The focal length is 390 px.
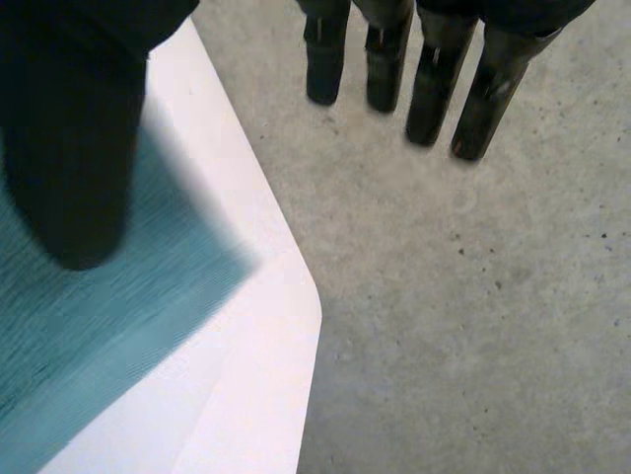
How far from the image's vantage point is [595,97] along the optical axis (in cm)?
44.6

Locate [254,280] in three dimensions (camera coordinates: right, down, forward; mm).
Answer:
(-54, 45, 369)

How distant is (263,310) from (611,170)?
1.481ft

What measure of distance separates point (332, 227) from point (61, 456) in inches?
16.74

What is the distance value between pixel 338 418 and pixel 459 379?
0.213 meters

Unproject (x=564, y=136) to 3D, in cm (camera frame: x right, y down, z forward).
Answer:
(30.5, -11.7, 46.4)

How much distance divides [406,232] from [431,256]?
0.050m

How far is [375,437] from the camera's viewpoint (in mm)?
668

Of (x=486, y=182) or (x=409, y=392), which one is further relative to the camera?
(x=409, y=392)

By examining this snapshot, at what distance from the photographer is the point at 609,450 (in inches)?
24.19

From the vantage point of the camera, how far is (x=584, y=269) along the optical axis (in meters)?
0.518

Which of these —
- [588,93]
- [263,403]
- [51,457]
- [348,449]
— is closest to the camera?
[51,457]

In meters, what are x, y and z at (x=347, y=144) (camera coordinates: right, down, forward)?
(0.046, -0.114, 0.500)

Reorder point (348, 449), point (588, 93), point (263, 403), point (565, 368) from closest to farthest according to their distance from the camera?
point (263, 403)
point (588, 93)
point (565, 368)
point (348, 449)

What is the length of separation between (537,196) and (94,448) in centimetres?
52.3

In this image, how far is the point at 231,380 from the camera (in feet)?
0.893

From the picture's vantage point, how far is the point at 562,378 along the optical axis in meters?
0.581

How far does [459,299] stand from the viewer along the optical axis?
55.7 cm

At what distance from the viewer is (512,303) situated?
1.802 ft

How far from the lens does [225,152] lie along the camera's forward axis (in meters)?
0.418

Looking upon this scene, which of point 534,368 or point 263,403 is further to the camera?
point 534,368

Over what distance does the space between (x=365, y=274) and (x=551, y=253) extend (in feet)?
0.821

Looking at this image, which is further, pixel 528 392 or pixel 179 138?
pixel 528 392
